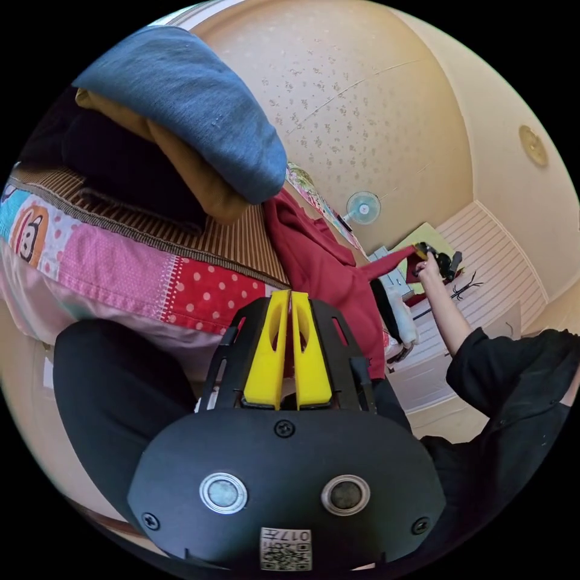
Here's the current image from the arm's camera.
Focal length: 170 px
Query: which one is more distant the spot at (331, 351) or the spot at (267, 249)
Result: The spot at (267, 249)
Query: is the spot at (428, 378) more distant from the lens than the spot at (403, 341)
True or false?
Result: True
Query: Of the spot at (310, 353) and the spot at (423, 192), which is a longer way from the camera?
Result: The spot at (423, 192)
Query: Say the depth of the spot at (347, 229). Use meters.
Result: 1.727 m
